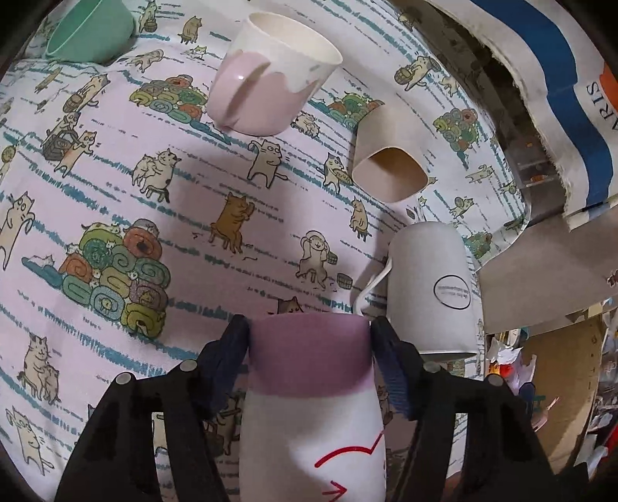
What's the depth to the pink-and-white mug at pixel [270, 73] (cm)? 12.1 centimetres
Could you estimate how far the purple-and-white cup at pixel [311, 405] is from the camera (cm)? 8.0 centimetres
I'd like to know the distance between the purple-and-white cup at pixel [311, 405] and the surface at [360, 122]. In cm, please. 30.5 centimetres
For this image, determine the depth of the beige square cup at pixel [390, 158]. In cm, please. 26.3 centimetres
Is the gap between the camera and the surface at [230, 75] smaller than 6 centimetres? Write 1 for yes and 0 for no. 0
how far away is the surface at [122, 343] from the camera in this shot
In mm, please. 95 millimetres
